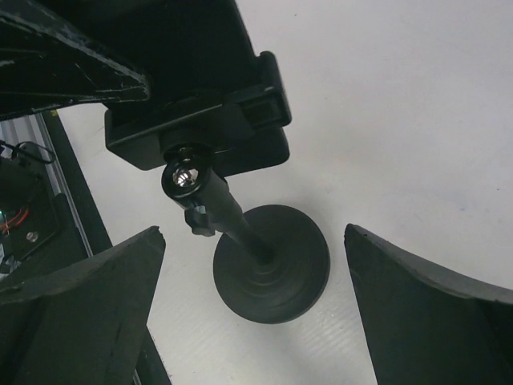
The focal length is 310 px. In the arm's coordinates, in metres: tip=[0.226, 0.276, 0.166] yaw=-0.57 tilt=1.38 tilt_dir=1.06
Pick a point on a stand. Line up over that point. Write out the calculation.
Stand: pixel (271, 256)
Spot straight below the gripper: (305, 290)
Offset right in the picture ≈ -0.027 m
Offset up in the picture ≈ 0.031 m
Picture right, in the arm's axes = (cos(yaw), sin(yaw)) = (cos(-0.57), sin(-0.57)) = (0.842, -0.540)
Picture up, in the arm's axes = (-sin(yaw), cos(yaw)) = (0.540, 0.842)
Move = offset right × picture right + offset up × picture up = -0.027 × (0.842, -0.540) + 0.031 × (0.540, 0.842) = (-0.006, 0.041) m
Target = tip + move = (0.226, 0.276) + (-0.006, 0.041) = (0.220, 0.317) m
Distance to move = √((-0.006)² + 0.041²) = 0.041 m
Already lined up (within 0.02 m)? 0.041 ≥ 0.02, so no
